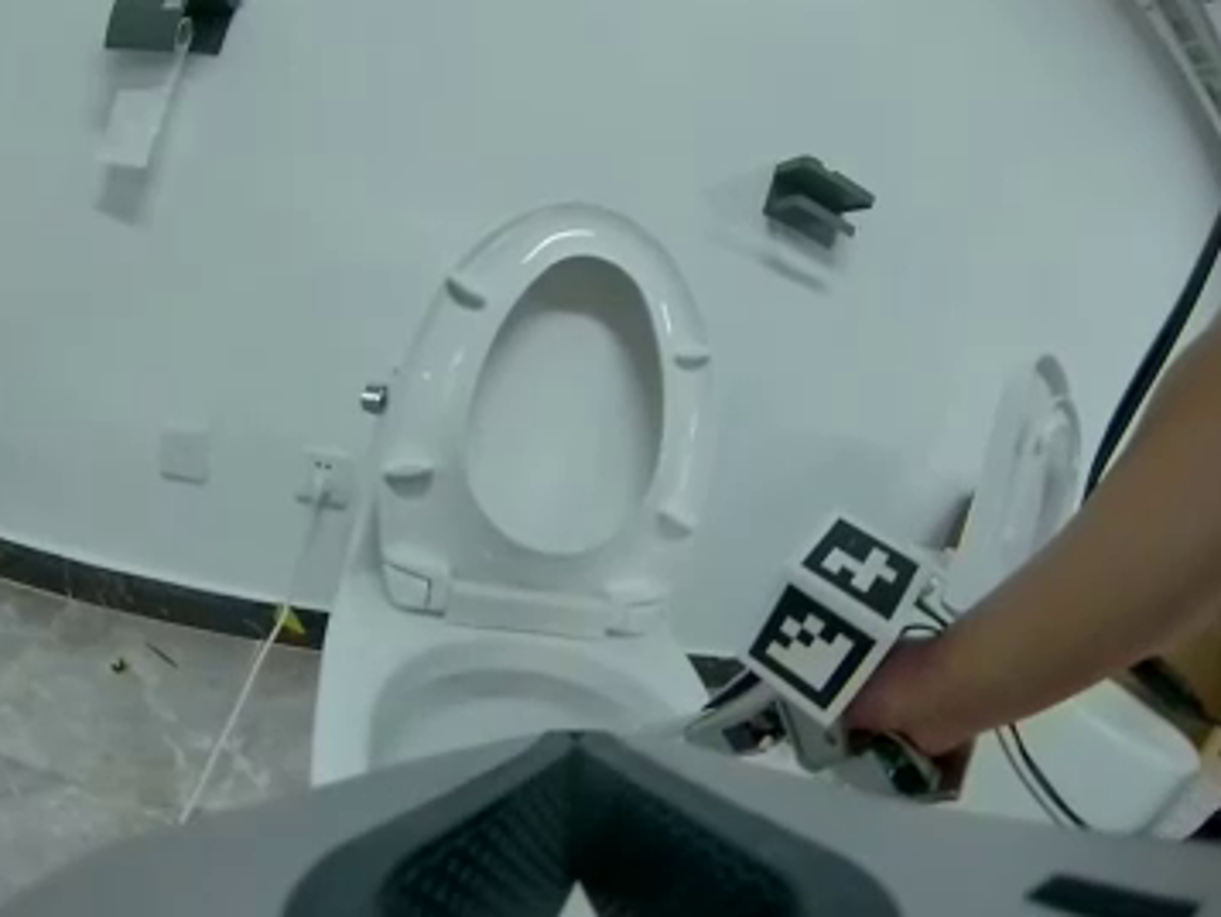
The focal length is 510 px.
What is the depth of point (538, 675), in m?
0.531
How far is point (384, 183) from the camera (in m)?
0.709
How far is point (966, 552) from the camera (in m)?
0.832
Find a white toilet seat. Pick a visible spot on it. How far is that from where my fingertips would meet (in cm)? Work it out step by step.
Where the fingertips would meet: at (618, 719), depth ≈ 11.0 cm
White toilet seat: at (542, 456), depth ≈ 57.4 cm
Ahead = object depth − fingertip depth = 57.4 − 11.0 = 46.4 cm
Right of the fingertips ≈ -5.4 cm
Down from the fingertips ≈ -8.2 cm
Distance = √(ahead² + right² + down²) = √(46.4² + (-5.4)² + (-8.2)²) = 47.4 cm
